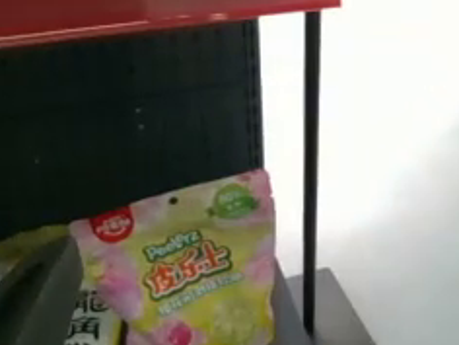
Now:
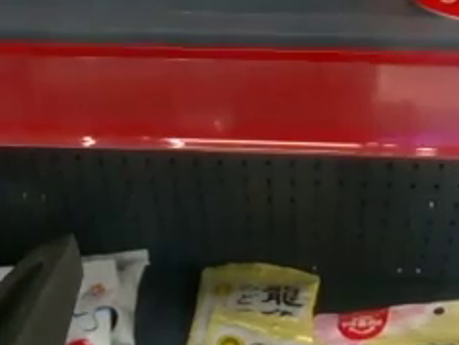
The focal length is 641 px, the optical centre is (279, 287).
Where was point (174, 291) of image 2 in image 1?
out of view
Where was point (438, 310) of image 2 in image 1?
[172, 200]
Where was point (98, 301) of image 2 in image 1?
out of view
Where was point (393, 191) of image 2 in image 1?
[147, 134]
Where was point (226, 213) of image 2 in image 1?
out of view
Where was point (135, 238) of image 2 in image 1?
out of view
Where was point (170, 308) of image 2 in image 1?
out of view
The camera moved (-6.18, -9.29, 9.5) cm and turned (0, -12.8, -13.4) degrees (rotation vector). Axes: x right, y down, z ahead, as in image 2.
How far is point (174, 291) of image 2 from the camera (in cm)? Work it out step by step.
Same point in image 1: out of view, so can't triangulate
Estimated depth: about 74.0 cm
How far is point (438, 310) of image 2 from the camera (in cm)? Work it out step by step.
Same point in image 1: (172, 200)
Lens distortion: small
Without the rotation = (172, 200) rotated by (0, 12.8, 13.4) degrees = (338, 195)
Parallax in y = 195 - 310 = -115 px
Pixels from centre = 195 - 287 = -92 px
Depth = (focal length * move down - pixels from centre * move ahead) / parallax = (641 * (-9.29) - (-92) * 9.5) / (-115) = (-5954.89 - (-874)) / (-115) = -5080.89 / (-115) = 44.2 cm
